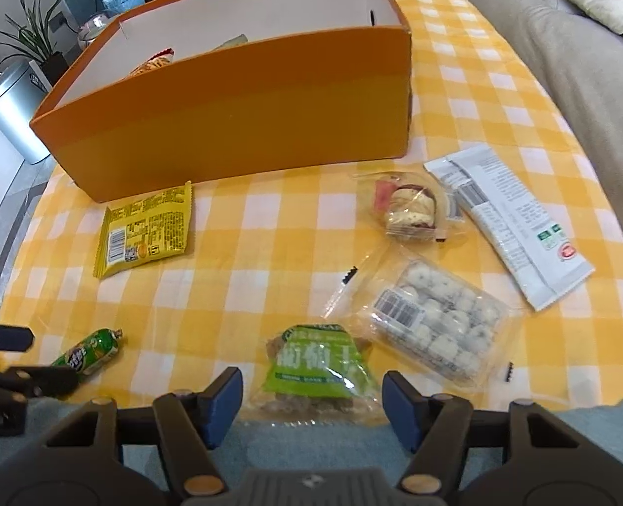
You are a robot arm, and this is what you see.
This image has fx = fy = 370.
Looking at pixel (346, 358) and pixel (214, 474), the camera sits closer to pixel (214, 474).
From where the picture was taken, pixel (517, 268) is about 0.212 m away.
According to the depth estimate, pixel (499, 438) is 0.076 m from the camera.
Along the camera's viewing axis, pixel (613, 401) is 0.161 m out.
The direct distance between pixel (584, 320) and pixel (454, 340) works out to 0.101 m.
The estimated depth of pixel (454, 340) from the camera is 0.190 m.
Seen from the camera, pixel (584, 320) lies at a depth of 0.192 m.
